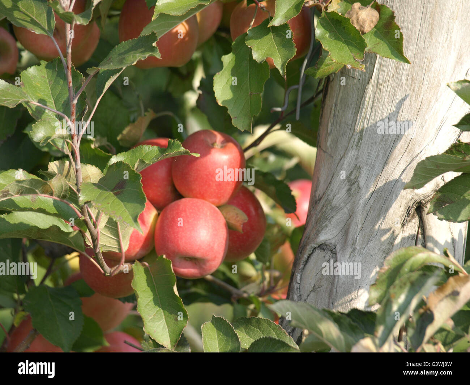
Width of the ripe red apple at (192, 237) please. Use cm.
7.3 centimeters, roughly.
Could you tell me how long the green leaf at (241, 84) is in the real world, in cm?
Best guess, 9.1 centimeters.
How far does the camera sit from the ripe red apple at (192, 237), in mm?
Estimated at 645 millimeters.
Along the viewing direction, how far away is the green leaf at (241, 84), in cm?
It's roughly 65.0 centimeters from the lens.
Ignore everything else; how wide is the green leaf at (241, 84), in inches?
About 1.9 inches.
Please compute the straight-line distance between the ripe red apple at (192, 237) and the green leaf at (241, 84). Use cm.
Roughly 15.3 centimeters in a straight line.
